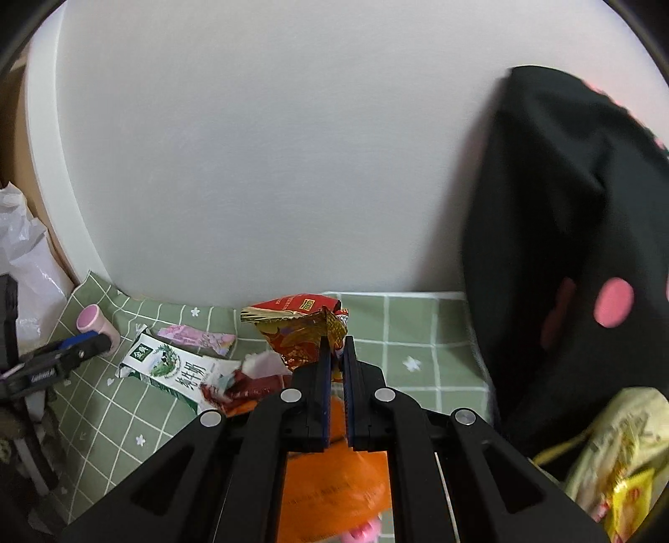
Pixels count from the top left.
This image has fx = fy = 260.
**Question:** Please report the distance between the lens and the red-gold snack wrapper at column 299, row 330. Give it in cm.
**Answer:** 12.3 cm

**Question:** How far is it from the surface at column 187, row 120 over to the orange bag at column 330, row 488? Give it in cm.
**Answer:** 30.8 cm

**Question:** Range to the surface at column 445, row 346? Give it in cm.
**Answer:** 21.5 cm

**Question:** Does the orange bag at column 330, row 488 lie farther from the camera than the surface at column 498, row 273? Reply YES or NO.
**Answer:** NO

